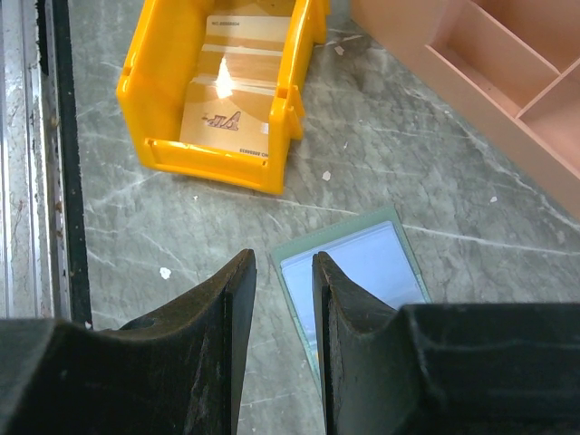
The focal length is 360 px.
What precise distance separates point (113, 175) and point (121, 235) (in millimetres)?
56

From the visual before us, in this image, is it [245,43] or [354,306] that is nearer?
[354,306]

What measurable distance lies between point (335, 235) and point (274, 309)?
0.078 meters

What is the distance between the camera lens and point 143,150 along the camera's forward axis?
0.273 metres

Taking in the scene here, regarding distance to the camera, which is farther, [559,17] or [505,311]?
[559,17]

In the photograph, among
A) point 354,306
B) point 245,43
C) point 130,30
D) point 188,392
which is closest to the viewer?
point 188,392

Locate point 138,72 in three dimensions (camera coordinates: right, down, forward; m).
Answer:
(-0.110, -0.099, 0.246)

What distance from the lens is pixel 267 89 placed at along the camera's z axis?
0.292 meters

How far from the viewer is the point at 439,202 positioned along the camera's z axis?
28.0cm

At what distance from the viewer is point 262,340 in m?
0.284

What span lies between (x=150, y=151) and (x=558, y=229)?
0.315 m

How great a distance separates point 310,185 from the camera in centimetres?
29.6

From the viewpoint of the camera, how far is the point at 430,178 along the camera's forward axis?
283 millimetres

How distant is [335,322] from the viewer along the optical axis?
0.074 meters

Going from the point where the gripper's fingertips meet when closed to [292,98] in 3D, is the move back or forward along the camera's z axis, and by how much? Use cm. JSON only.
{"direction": "forward", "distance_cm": 8.2}

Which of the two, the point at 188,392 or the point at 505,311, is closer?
the point at 505,311

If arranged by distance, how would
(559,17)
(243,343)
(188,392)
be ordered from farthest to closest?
(559,17) > (243,343) > (188,392)

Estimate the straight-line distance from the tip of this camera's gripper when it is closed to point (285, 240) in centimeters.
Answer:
14.3

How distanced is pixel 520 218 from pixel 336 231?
0.141 meters

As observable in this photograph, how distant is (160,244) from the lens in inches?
12.09

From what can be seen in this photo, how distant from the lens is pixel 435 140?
0.287 meters

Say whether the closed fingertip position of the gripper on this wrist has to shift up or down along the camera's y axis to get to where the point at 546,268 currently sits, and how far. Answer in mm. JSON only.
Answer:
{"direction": "down", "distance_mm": 23}

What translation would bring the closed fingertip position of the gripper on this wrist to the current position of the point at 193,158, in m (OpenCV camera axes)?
(-0.075, -0.060, 0.119)

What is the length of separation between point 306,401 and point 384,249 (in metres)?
0.132

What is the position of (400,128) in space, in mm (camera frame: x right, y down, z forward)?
(85, -71, 292)

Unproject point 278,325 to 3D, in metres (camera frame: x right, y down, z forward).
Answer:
(-0.015, 0.089, 0.284)

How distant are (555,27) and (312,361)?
0.288m
